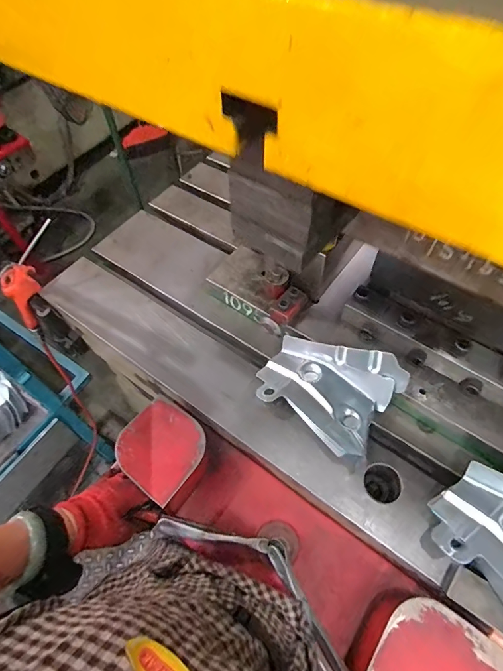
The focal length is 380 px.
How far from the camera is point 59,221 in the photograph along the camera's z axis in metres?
1.807

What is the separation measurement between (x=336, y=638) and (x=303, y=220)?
0.506 metres

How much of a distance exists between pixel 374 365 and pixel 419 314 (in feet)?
0.319

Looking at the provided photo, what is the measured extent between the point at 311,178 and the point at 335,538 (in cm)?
52.1

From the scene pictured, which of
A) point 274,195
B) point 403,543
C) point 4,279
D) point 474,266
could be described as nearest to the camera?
point 274,195

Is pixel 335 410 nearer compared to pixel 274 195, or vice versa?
pixel 274 195

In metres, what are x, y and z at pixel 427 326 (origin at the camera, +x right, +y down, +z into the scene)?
(0.252, -0.013, 0.554)

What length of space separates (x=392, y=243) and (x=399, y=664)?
1.521ft

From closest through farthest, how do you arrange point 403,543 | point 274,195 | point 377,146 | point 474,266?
1. point 377,146
2. point 274,195
3. point 474,266
4. point 403,543

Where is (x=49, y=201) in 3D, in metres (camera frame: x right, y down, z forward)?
(-1.080, -0.716, 2.002)

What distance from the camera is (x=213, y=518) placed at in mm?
565

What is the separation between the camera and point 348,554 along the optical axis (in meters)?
0.549

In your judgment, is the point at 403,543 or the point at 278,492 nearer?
the point at 403,543

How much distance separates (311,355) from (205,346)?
0.182m

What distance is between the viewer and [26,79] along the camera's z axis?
61.21 inches

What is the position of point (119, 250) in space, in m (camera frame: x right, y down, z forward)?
(-0.270, -0.173, 0.772)

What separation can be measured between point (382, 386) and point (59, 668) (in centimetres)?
47.2

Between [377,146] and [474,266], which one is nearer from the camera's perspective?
[377,146]

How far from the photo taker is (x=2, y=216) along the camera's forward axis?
1586 mm

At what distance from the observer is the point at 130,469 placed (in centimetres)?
50.9

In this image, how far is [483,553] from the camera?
0.435 metres

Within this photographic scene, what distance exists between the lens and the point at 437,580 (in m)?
0.471

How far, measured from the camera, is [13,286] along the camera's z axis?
0.663 metres
